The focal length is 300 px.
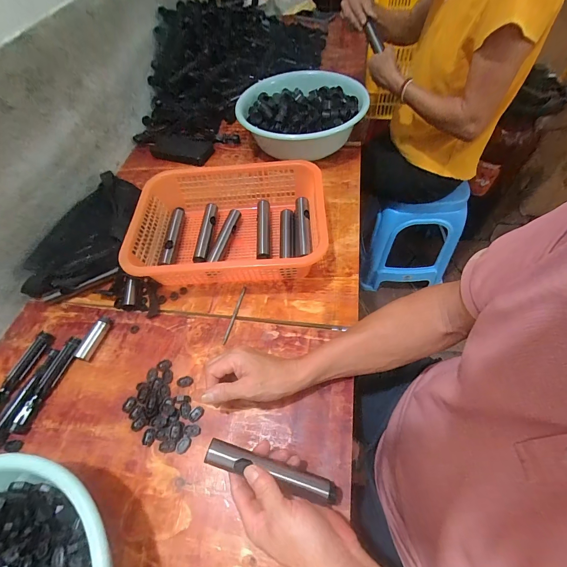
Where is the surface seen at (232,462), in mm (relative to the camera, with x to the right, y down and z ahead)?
(-55, 194, 324)

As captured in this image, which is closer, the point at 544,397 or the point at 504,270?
the point at 544,397

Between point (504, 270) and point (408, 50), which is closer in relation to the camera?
point (504, 270)

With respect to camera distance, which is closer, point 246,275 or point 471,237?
point 246,275

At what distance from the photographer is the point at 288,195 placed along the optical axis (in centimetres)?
62.0

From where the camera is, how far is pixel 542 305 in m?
0.240

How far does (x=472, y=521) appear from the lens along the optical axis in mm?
256

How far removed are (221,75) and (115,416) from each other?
2.408ft

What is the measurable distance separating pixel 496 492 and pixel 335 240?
43.0 cm

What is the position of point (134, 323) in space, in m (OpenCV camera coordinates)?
(-0.254, 0.069, 0.513)

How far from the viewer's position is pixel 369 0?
27.01 inches

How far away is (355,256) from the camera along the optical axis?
0.562 metres

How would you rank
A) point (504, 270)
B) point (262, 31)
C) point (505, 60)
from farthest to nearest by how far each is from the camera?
point (262, 31) → point (505, 60) → point (504, 270)

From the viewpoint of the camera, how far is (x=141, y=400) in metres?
0.434

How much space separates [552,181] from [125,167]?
147.8 centimetres

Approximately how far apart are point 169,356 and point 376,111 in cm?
94.2

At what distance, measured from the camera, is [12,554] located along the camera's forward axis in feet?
1.077

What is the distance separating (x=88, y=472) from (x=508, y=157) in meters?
1.302

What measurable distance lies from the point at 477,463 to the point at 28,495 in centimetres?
47.6

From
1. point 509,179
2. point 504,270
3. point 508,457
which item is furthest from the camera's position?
point 509,179

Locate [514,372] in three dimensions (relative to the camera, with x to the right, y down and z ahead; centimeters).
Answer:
(18.0, 6.9, 23.3)

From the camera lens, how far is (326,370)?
1.327 ft

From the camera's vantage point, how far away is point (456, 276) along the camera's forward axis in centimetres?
112.0
